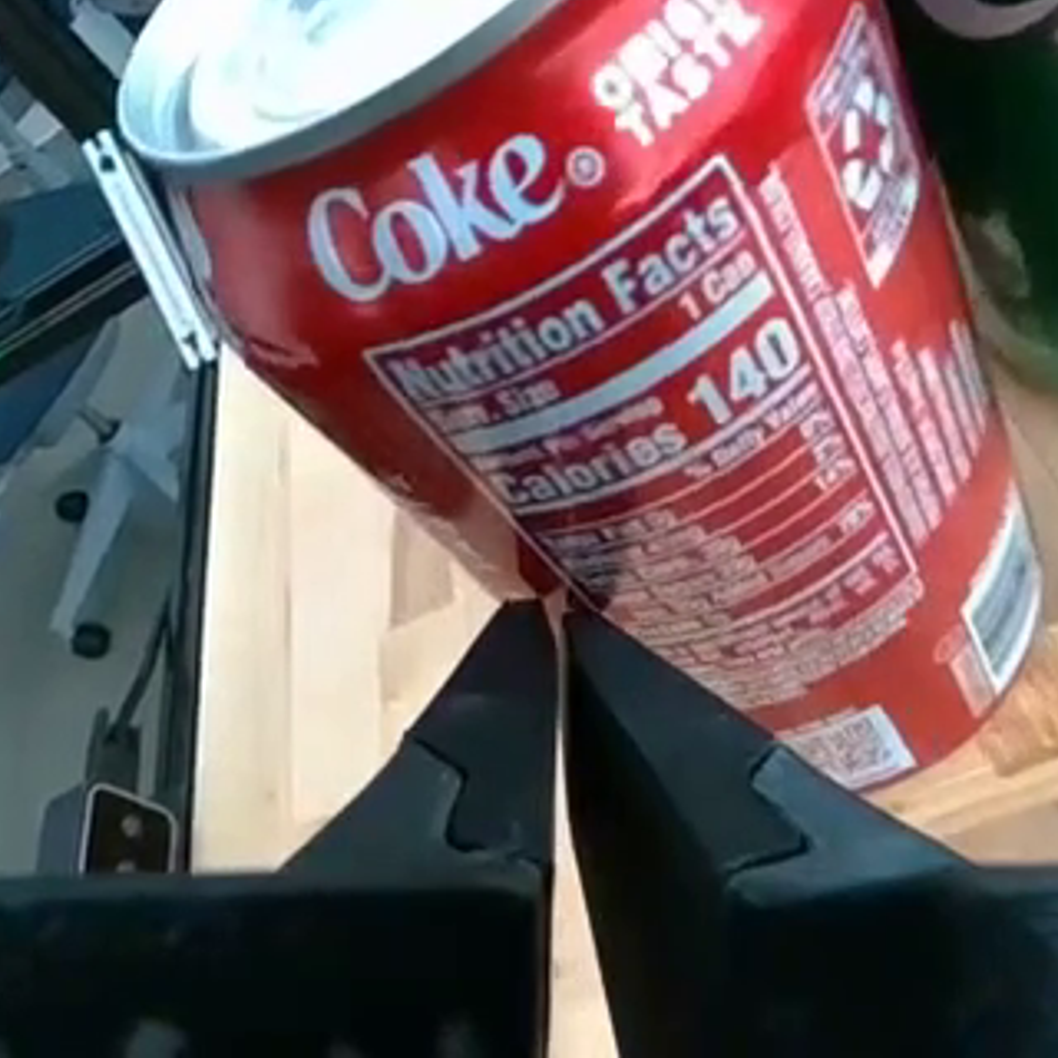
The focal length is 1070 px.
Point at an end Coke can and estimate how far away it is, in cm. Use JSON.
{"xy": [606, 332], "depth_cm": 7.9}
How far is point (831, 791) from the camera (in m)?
0.07
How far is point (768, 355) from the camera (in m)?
0.08
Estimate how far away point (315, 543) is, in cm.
51.2
